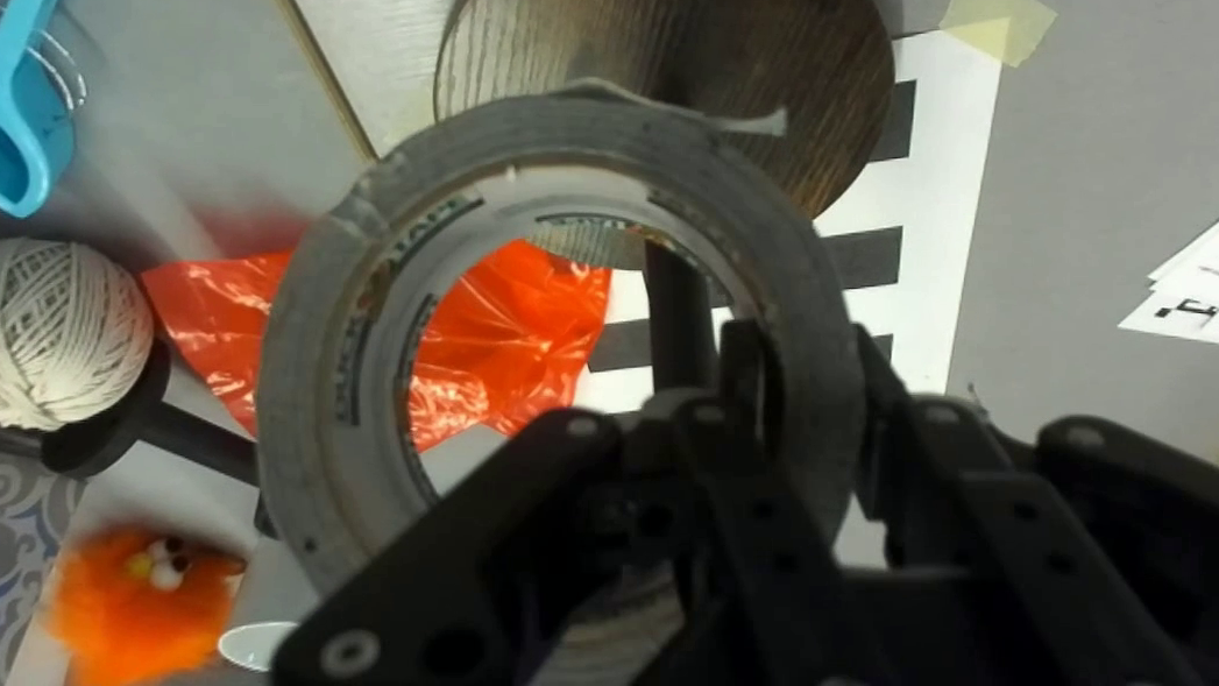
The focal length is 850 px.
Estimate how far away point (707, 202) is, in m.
0.15
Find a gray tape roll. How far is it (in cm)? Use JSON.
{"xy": [532, 160], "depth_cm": 14.9}
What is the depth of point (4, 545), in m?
0.46
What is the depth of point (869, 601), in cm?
9.1
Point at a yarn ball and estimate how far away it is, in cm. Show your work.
Location: (35, 323)
Endpoints: (24, 427), (41, 241)
Size in pixels = √((41 − 24)² + (427 − 241)²) = 187 px
Actual size ≈ 7.6 cm
Distance = focal length × actual size / size in pixels = 850 × 7.6 / 187 = 34.5 cm
